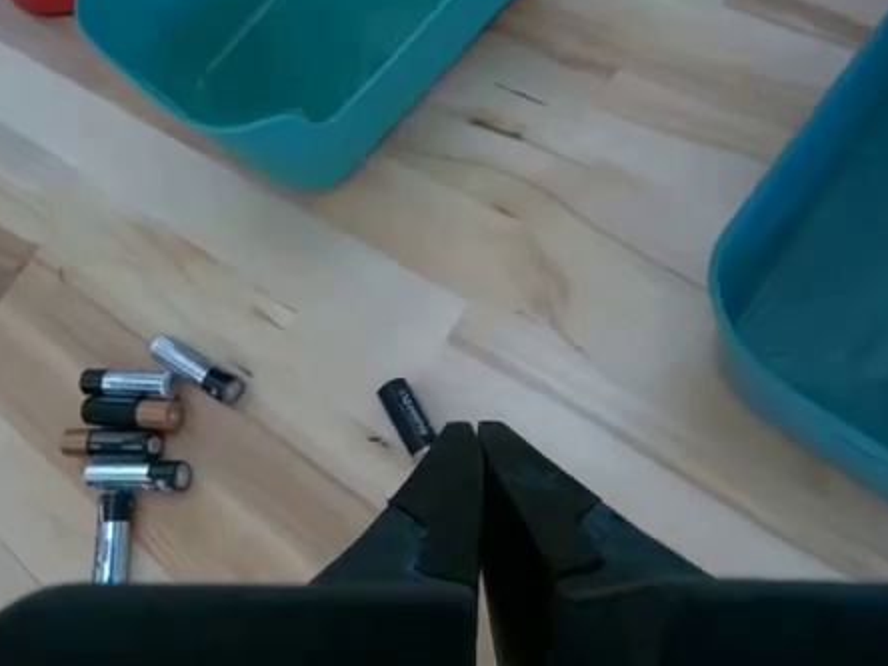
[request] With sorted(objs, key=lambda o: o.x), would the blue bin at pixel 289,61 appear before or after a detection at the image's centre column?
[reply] before
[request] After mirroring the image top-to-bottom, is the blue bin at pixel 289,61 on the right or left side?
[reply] left
